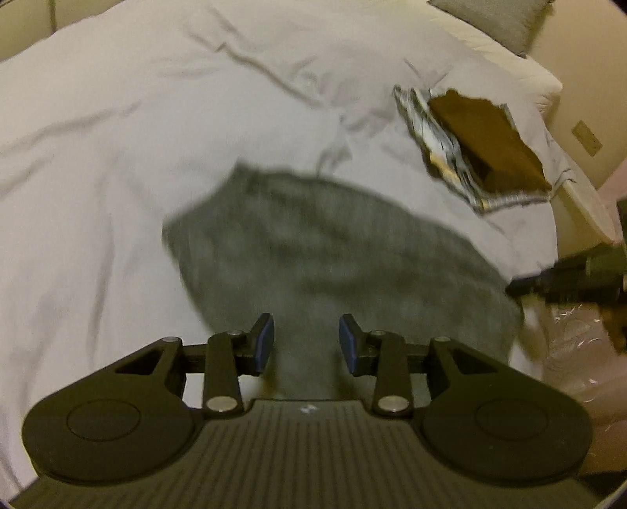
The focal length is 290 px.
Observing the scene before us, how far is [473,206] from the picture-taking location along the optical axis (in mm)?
341

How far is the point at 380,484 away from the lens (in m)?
0.036

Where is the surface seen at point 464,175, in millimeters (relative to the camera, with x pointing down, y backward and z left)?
(-109, -357, -217)

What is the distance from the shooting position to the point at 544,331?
271mm

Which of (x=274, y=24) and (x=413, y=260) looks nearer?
(x=413, y=260)

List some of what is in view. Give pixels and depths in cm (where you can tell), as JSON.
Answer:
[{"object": "pillow", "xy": [489, 19]}, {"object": "grey ribbed garment", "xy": [313, 255], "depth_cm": 22.7}]

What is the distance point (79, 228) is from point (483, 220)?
45.3 cm

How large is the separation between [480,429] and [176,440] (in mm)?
61

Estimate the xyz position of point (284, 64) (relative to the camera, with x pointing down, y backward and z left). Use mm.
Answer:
(-299, -389, 41)

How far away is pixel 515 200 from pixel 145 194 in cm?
50.7

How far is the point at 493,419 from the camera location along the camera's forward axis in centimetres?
4.5

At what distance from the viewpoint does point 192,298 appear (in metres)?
0.191

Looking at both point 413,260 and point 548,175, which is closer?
point 413,260

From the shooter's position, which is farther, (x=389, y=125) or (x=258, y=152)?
(x=389, y=125)

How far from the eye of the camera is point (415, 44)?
1.713 feet

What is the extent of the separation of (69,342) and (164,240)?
0.114 m

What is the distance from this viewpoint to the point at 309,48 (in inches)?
16.06

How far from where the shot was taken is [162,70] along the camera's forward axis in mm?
331
